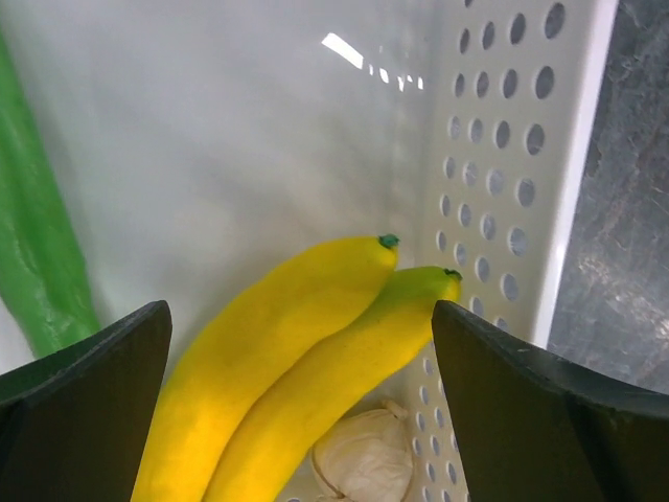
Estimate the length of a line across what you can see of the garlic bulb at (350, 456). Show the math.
Actual size ≈ 4.5 cm
Edge pixels: (311, 462), (410, 449)
Size in pixels = √((410 - 311)² + (462 - 449)²) = 100 px
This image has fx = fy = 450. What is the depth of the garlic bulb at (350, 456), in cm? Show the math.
Depth = focal length × actual size / size in pixels = 450 × 4.5 / 100 = 20.2 cm
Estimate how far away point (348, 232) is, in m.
0.200
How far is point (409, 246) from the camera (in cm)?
20.7
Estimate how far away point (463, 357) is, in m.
0.118
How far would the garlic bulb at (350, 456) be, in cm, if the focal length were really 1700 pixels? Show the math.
Depth = focal length × actual size / size in pixels = 1700 × 4.5 / 100 = 76.5 cm
